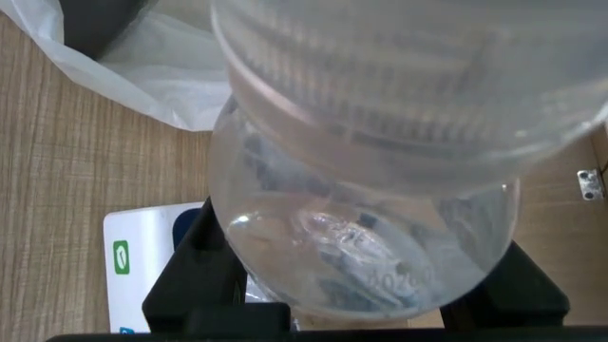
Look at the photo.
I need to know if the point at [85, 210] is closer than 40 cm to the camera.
Yes
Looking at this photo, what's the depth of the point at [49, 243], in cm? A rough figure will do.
Roughly 16 cm
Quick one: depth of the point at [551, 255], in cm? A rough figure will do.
Roughly 36 cm
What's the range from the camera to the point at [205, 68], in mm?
Roughly 241 mm
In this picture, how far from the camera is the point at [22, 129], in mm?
Roughly 162 mm
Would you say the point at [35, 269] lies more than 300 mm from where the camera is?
No
